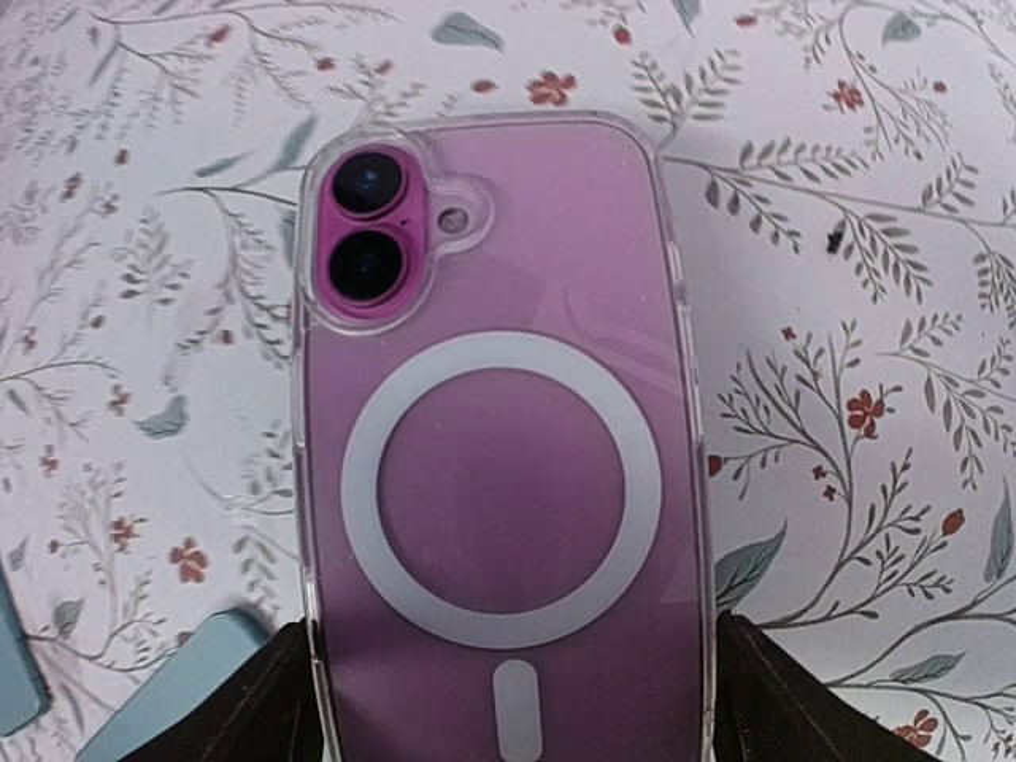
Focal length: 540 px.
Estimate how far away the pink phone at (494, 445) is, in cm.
9.7
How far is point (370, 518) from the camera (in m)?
0.090
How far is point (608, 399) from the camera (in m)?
0.093
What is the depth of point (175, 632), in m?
0.148
